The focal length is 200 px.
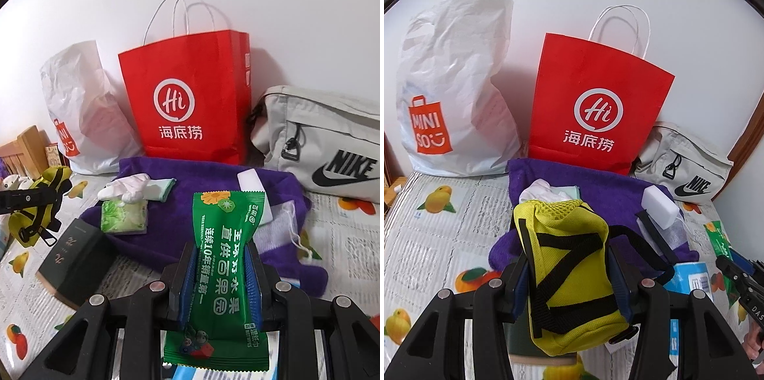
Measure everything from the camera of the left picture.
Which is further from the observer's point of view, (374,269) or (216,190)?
(216,190)

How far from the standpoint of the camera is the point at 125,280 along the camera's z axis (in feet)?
0.863

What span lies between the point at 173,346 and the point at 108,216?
0.268 metres

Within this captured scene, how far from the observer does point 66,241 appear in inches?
10.01

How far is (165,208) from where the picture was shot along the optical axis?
1.154 ft

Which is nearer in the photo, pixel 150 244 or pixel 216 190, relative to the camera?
pixel 150 244

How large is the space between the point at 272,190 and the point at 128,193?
0.756ft

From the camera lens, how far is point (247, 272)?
0.096 metres

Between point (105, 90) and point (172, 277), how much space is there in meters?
0.458

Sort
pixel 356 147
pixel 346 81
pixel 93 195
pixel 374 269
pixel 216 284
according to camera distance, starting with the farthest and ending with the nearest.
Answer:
1. pixel 93 195
2. pixel 346 81
3. pixel 356 147
4. pixel 374 269
5. pixel 216 284

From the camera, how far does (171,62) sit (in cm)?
29.5

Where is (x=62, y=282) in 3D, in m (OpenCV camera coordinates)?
(-0.171, 0.115, 0.202)

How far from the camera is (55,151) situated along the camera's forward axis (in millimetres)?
761

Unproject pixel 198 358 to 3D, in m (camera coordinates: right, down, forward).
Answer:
(0.000, 0.077, 0.068)

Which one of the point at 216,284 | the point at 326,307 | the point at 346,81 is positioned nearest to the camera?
the point at 326,307

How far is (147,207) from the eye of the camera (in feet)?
1.176

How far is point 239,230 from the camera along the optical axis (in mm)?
123

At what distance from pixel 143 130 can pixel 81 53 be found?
0.230 m

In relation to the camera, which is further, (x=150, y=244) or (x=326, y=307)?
(x=150, y=244)

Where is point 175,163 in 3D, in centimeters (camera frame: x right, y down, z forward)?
(-2.9, -5.2, 40.5)

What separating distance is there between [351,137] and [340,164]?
0.161 ft

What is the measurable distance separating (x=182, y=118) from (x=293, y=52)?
26.7cm

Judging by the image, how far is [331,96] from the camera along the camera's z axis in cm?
24.6
